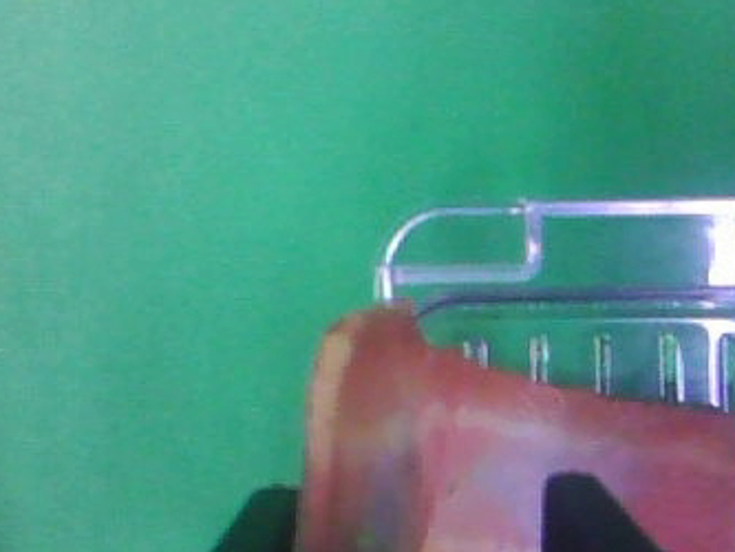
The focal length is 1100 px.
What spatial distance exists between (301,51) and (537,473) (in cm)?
8.1

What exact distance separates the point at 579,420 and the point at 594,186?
4.0 centimetres

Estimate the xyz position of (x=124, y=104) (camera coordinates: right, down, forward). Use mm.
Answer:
(-41, -29, 187)

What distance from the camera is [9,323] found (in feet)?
0.613

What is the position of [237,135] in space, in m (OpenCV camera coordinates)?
(-0.022, -0.024, 0.187)

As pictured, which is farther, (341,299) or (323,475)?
(341,299)

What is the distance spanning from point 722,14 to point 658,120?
0.021 m

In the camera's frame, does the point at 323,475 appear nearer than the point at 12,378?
Yes

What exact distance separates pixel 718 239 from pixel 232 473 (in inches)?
3.64

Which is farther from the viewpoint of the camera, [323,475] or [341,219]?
[341,219]

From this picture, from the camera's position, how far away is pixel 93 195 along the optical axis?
18.7 centimetres

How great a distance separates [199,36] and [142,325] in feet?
0.163

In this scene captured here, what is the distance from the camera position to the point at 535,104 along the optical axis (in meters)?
0.188

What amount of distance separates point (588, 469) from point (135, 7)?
0.108 metres

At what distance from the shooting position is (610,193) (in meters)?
0.189

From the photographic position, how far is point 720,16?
189mm

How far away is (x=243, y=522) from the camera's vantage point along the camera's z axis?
10.8 cm

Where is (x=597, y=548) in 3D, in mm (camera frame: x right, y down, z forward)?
(20, 24, 98)

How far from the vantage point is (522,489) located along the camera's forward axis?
0.178 m

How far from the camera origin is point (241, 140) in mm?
187

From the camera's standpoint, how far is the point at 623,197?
0.189m
